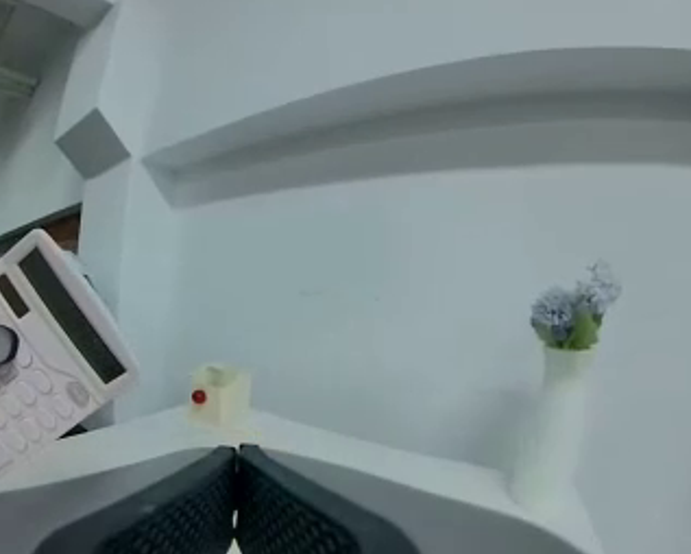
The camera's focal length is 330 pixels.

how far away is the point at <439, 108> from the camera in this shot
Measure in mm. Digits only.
737
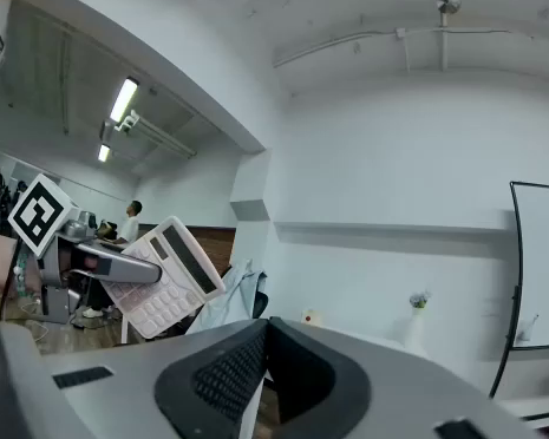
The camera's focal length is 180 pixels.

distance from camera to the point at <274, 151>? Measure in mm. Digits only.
1602
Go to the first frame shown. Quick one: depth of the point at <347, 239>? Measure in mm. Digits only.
805
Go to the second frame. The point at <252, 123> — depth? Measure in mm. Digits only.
1511
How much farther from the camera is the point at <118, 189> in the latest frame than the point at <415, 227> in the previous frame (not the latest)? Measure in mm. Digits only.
3682
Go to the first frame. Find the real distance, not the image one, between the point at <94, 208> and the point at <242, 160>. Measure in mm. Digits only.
636
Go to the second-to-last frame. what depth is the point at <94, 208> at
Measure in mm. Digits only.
996
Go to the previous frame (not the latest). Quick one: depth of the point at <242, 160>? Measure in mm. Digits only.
953
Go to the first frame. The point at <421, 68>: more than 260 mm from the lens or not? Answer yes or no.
Yes
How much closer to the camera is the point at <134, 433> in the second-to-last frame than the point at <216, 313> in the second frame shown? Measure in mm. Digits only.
478
